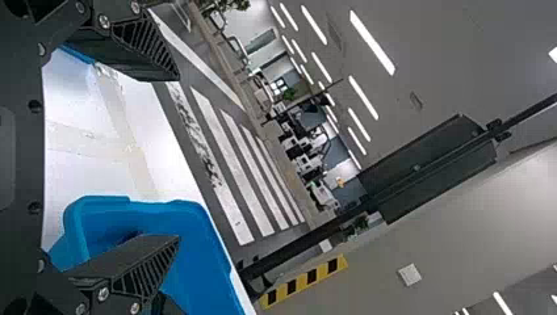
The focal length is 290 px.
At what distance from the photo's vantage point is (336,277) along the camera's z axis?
7.368ft

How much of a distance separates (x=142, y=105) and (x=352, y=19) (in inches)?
186.28

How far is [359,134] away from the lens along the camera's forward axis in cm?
743.0

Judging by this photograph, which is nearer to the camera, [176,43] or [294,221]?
[176,43]

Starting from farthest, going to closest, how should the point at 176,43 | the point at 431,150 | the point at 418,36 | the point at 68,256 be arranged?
1. the point at 176,43
2. the point at 418,36
3. the point at 431,150
4. the point at 68,256

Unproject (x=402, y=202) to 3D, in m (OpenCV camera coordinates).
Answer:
(0.683, 0.267, 1.624)

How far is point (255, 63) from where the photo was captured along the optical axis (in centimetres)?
726.6

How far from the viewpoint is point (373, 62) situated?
16.378 feet

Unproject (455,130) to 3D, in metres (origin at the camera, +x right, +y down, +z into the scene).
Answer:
(0.982, -0.146, 1.616)

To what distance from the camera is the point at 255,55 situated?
23.917ft

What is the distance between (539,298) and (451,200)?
2.380 m

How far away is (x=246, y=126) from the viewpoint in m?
6.159

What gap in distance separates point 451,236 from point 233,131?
11.678 feet

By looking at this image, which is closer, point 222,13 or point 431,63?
point 431,63

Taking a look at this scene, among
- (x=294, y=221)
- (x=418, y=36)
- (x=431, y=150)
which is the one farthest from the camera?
(x=294, y=221)

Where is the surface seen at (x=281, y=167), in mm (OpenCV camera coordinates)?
(-31, 299, 7671)

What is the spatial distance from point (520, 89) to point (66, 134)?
9.815 ft

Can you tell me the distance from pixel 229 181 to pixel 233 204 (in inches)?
14.10

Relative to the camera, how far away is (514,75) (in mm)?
2286

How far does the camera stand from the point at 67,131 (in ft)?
1.291

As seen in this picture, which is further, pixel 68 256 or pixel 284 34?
pixel 284 34

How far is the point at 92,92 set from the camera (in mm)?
493

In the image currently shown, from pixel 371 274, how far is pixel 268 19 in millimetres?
6655
